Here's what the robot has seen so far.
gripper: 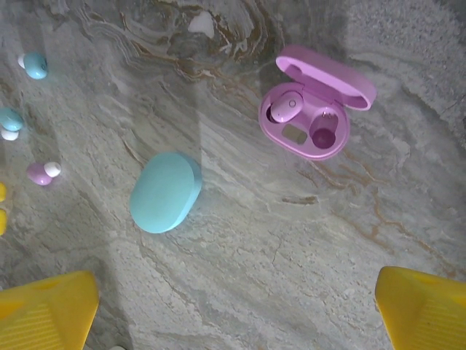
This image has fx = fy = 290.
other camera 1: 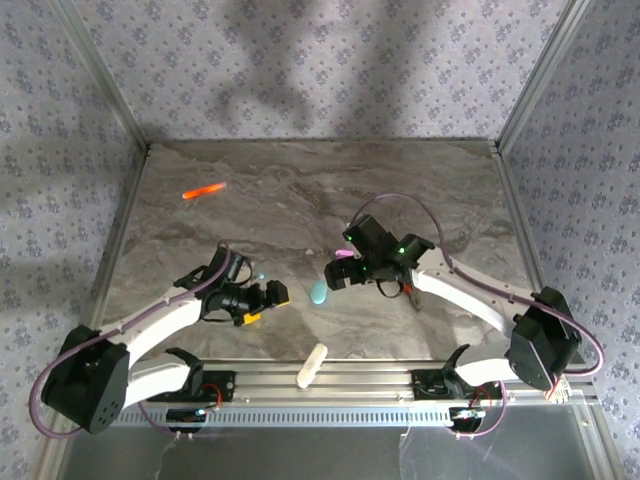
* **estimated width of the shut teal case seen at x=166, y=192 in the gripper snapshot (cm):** 4.2
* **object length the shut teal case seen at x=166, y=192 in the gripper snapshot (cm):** 6.0
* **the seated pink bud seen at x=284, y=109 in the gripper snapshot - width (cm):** 1.5
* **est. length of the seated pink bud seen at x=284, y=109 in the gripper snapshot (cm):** 2.2
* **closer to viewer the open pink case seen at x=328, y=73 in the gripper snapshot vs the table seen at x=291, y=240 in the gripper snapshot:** open pink case
